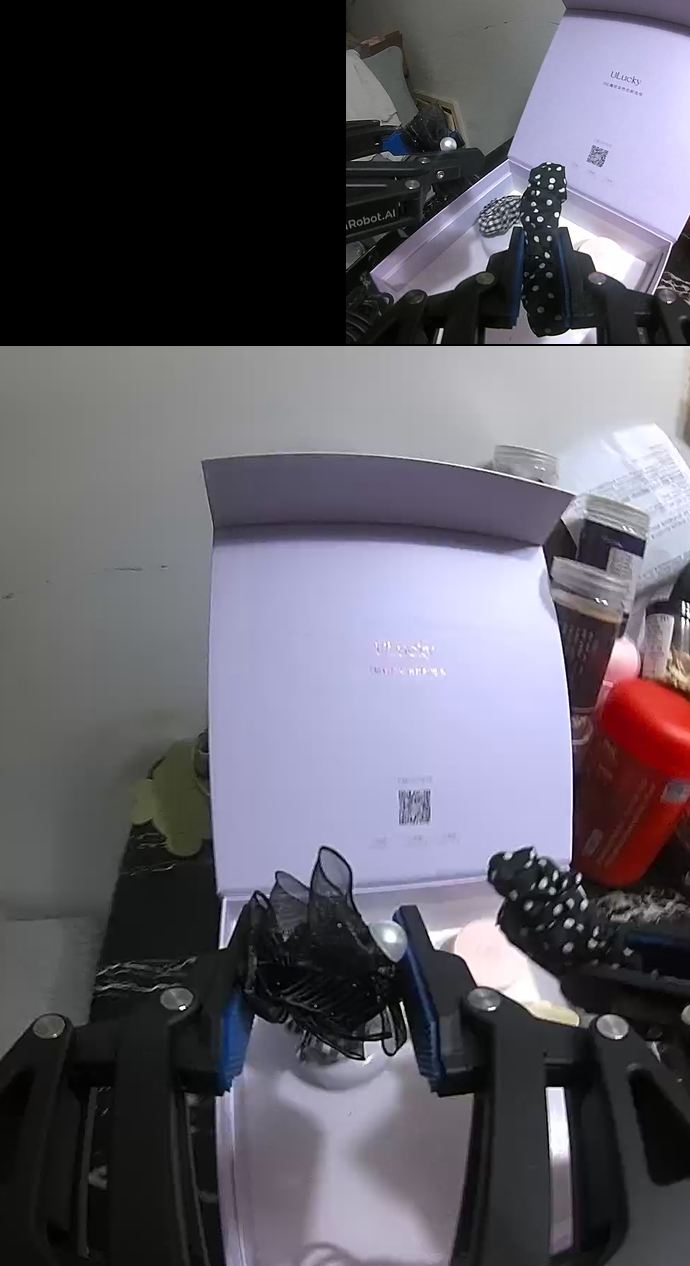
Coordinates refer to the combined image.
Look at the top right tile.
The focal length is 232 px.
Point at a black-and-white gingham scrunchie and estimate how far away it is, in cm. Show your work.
Location: (495, 213)
Edges: (496, 198), (505, 233)
Span in pixels = sqrt((505 - 496)^2 + (233 - 198)^2) = 36 px
Physical span ≈ 3.9 cm
Depth = focal length * physical span / span in pixels = 232 * 3.9 / 36 = 25.1 cm
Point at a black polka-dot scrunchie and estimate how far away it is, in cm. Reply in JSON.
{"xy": [544, 213], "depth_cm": 11.9}
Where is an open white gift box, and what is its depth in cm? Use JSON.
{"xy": [450, 213], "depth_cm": 24.8}
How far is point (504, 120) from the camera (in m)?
0.668
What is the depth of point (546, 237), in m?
0.111
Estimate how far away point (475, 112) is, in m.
0.754
